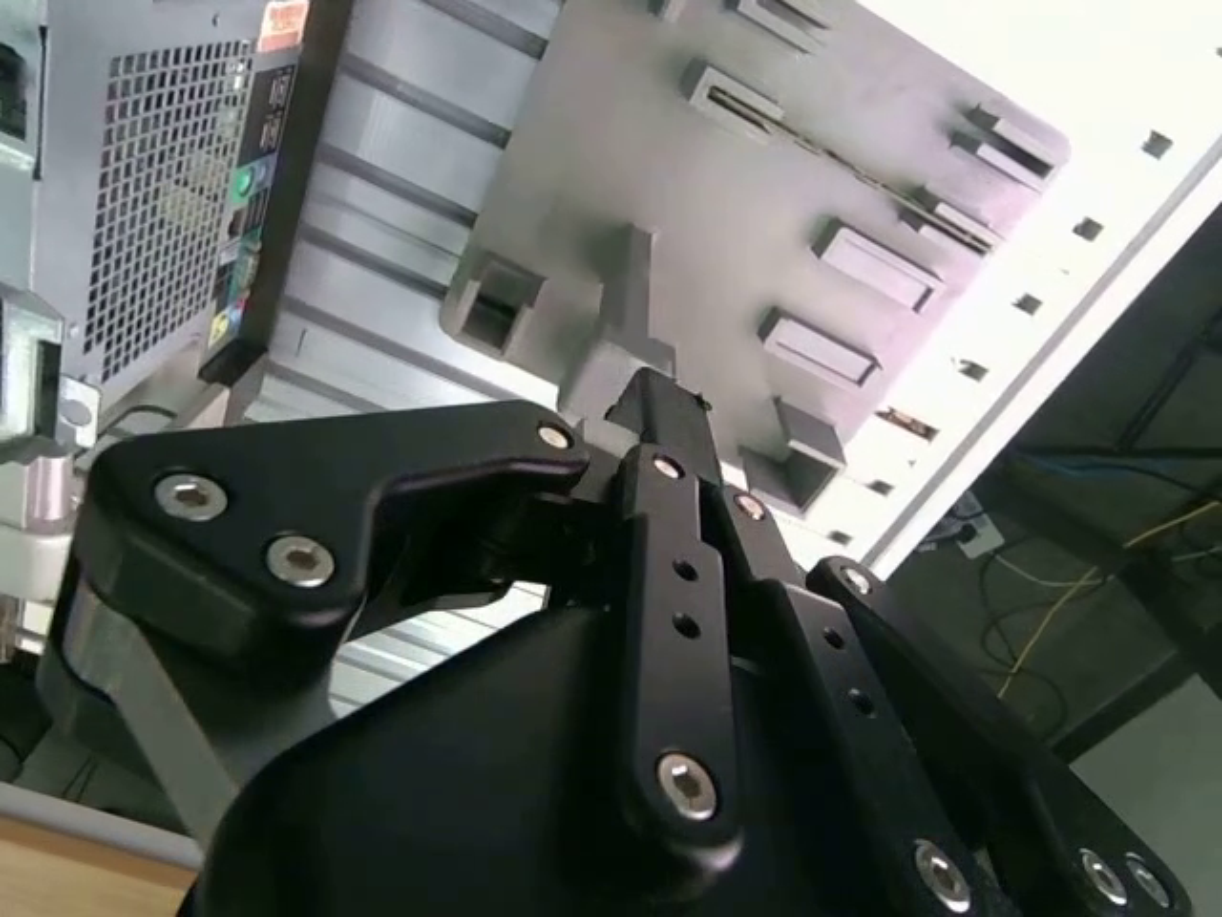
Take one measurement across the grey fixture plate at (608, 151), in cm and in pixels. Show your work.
Physical span ≈ 21.4 cm
Edges: (522, 114), (954, 300)
Span in the image = √((954 − 522)² + (300 − 114)²) = 470 px
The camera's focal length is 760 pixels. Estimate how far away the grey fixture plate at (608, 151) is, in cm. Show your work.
Depth = focal length × physical span / span in the image = 760 × 21.4 / 470 = 34.6 cm
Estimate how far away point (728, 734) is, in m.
0.07
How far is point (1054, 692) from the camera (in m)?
1.66
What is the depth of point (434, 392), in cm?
40.0
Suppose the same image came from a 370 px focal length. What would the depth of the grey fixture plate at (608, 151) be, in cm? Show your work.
Depth = focal length × physical span / span in the image = 370 × 21.4 / 470 = 16.8 cm
